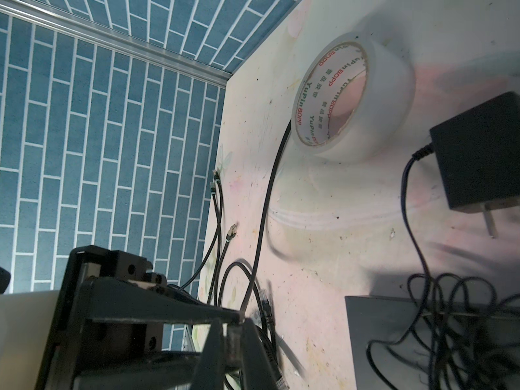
If the photo were rotated 180 degrees, which side of the tape roll at x=338, y=102 would the power adapter at x=486, y=141 be on, left or right?
(A) right
(B) left
(B)
From the camera's perspective, is 'to the right of the power adapter at x=486, y=141' a wrong description of where the tape roll at x=338, y=102 is?
(A) no
(B) yes
(B)
Under the rule 'ignore the power adapter at x=486, y=141 unless it is the nearer of it and the tape roll at x=338, y=102 to the lens', is the power adapter at x=486, y=141 ignored?
(A) yes
(B) no
(B)
